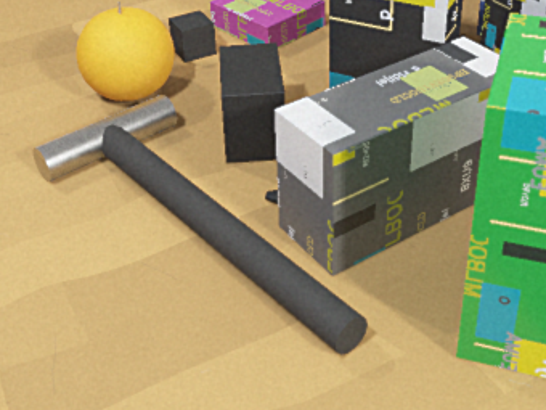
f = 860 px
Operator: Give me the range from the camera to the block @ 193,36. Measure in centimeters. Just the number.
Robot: 75.4
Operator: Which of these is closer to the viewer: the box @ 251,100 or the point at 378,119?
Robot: point at 378,119
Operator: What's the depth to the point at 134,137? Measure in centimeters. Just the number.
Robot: 63.3
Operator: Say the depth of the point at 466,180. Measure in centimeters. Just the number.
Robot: 57.6
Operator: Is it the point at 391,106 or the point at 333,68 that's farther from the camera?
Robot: point at 333,68
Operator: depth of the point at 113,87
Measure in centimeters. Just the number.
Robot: 68.2
